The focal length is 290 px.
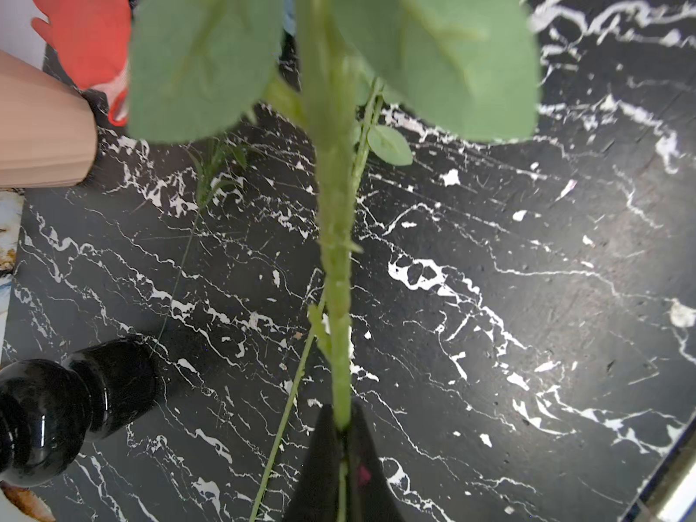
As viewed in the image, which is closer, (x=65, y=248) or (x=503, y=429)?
(x=503, y=429)

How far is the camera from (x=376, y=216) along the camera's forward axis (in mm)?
232

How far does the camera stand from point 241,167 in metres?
0.269

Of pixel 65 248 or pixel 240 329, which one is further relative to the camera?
pixel 65 248

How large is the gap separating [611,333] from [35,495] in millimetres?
744

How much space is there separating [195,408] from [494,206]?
34.1 centimetres

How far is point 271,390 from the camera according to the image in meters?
0.280

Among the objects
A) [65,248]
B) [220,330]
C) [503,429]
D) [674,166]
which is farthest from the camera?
[65,248]

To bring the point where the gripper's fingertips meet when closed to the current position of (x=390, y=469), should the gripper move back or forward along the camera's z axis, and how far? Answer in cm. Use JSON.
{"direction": "back", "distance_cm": 2.7}

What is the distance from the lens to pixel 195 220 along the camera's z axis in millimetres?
292

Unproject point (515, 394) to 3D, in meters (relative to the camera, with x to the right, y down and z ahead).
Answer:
(0.119, 0.089, 0.212)

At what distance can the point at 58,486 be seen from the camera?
1.363 ft

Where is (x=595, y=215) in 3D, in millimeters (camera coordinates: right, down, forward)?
(157, -27, 187)

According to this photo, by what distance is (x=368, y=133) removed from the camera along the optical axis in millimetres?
193

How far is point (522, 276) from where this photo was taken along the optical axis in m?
0.204

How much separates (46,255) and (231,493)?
1.221 feet

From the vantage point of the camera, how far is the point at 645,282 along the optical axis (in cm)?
18.3

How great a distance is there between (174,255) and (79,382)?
0.140 metres

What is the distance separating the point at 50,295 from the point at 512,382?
54.4 centimetres

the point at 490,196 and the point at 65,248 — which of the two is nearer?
the point at 490,196

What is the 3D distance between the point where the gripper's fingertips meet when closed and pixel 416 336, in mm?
145

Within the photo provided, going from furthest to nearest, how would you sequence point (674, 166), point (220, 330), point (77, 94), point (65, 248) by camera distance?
point (65, 248) → point (77, 94) → point (220, 330) → point (674, 166)

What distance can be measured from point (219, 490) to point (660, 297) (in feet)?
1.341

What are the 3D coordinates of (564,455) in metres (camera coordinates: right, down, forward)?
(0.148, 0.125, 0.205)

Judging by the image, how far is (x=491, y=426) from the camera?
0.219 metres

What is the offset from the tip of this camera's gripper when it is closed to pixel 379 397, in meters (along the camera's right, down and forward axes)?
(0.027, 0.058, 0.149)

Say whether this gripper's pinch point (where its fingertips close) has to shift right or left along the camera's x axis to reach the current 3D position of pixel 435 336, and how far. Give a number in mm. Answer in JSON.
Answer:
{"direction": "right", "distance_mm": 68}
